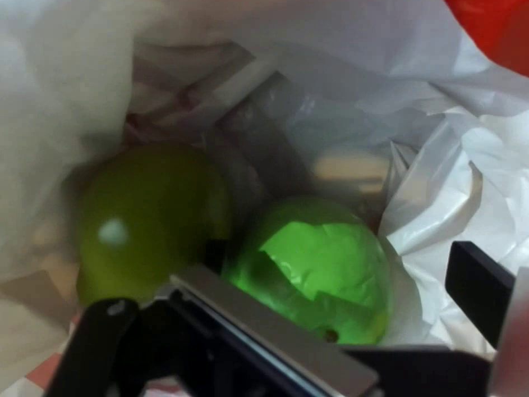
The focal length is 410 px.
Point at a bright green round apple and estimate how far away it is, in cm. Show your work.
Location: (153, 212)
Edge pixels: (77, 224), (230, 223)
Size in the image = √((230 - 77)² + (224 - 223)²) = 153 px
True size ≈ 5.8 cm
Distance = focal length × true size / size in the image = 410 × 5.8 / 153 = 15.5 cm
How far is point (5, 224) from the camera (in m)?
0.14
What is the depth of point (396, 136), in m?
0.18
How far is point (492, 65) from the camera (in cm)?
12.5
